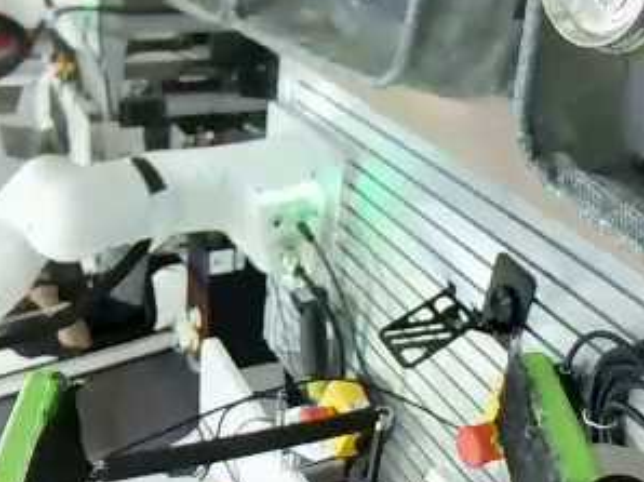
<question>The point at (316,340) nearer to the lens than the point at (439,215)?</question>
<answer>no</answer>
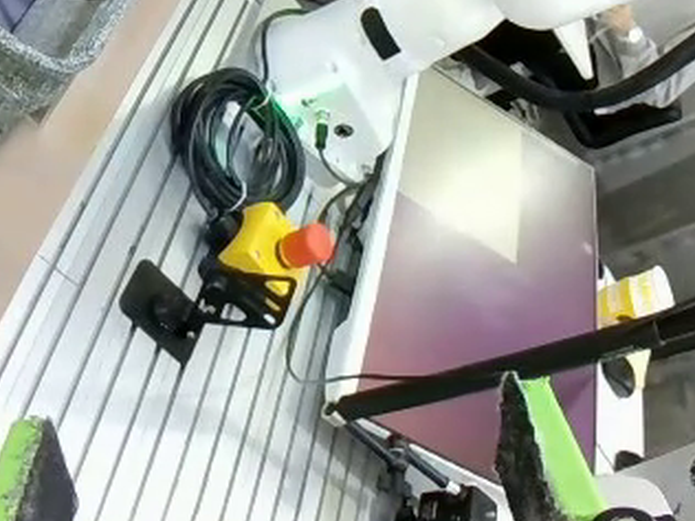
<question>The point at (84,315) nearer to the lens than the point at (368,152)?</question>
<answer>yes</answer>
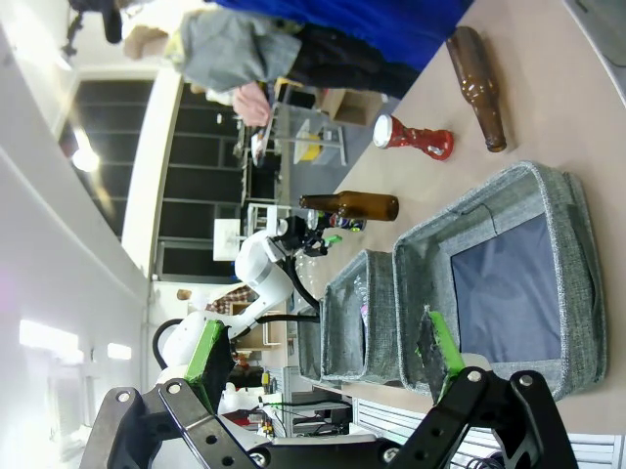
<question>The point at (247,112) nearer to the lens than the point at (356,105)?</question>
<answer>yes</answer>
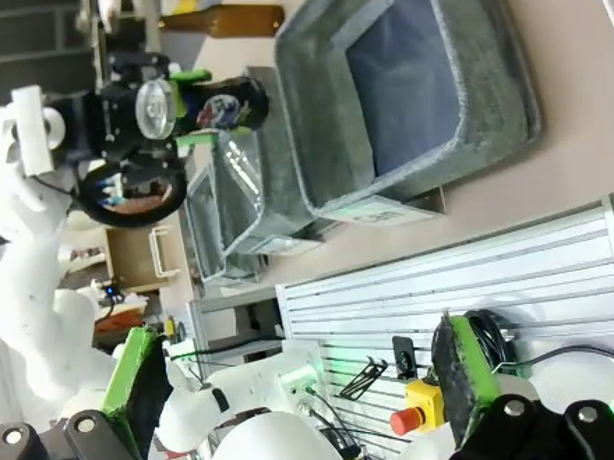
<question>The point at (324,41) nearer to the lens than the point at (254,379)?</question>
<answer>yes</answer>
